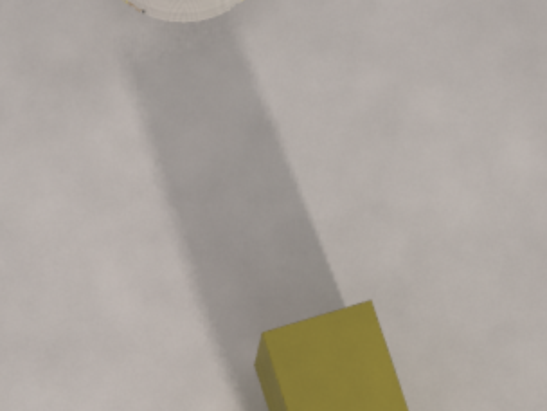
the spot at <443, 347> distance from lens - 89.3 centimetres
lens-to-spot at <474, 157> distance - 91.3 centimetres
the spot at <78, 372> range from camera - 88.3 centimetres
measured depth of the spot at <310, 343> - 82.9 centimetres
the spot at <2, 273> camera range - 89.1 centimetres
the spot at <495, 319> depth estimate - 89.7 centimetres
